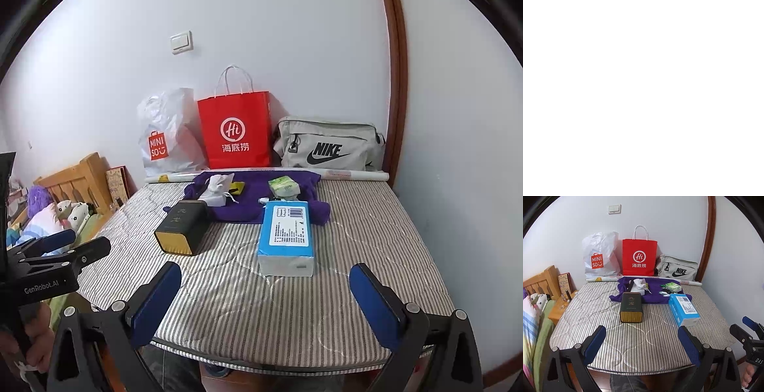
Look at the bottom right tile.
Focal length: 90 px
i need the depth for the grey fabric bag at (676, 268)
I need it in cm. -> 61.0
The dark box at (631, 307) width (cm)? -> 7.7
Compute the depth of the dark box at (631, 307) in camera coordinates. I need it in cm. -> 32.4
